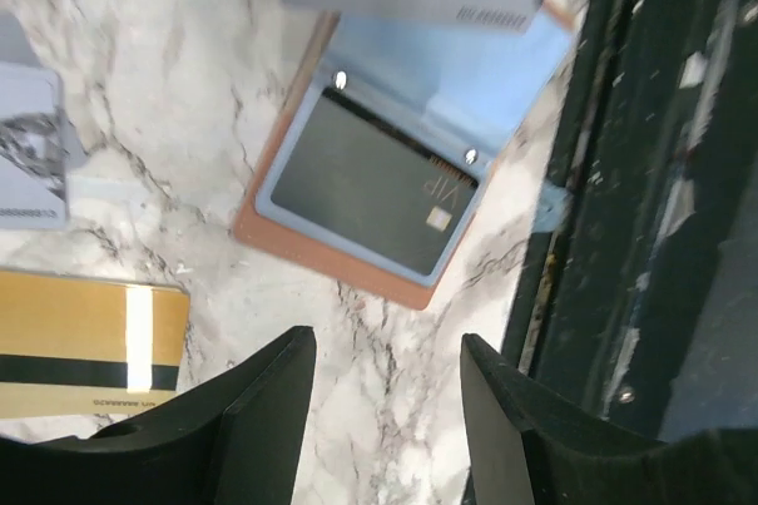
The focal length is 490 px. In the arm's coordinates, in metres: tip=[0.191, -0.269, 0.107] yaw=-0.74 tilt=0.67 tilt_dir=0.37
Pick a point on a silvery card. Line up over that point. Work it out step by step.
Silvery card: pixel (31, 152)
Going straight down, the gripper lands at: (327, 271)
Offset right in the image ≈ -0.108 m
Offset up in the image ≈ 0.057 m
Image right, in the arm's axes = (cos(yaw), sin(yaw)) = (cos(-0.74), sin(-0.74)) = (0.738, -0.674)
Image up, in the arm's axes = (-sin(yaw), cos(yaw)) = (0.674, 0.738)
Move = offset right × image right + offset up × image up = -0.108 × (0.738, -0.674) + 0.057 × (0.674, 0.738) = (-0.041, 0.115) m
New position = tip + move = (0.191, -0.269) + (-0.041, 0.115) = (0.150, -0.154) m
Length of the move = √((-0.041)² + 0.115²) = 0.122 m
Lined up before the move (within 0.02 m)? 0.122 ≥ 0.02, so no
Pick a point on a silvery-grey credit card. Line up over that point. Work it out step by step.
Silvery-grey credit card: pixel (357, 178)
Going straight down, the gripper lands at: (327, 271)
Offset right in the image ≈ 0.014 m
Offset up in the image ≈ 0.044 m
Image right, in the arm's axes = (cos(yaw), sin(yaw)) = (cos(-0.74), sin(-0.74)) = (0.738, -0.674)
Image up, in the arm's axes = (-sin(yaw), cos(yaw)) = (0.674, 0.738)
Move = offset right × image right + offset up × image up = 0.014 × (0.738, -0.674) + 0.044 × (0.674, 0.738) = (0.040, 0.023) m
New position = tip + move = (0.191, -0.269) + (0.040, 0.023) = (0.231, -0.246) m
Length of the move = √(0.040² + 0.023²) = 0.046 m
Lined up before the move (within 0.02 m)? 0.046 ≥ 0.02, so no
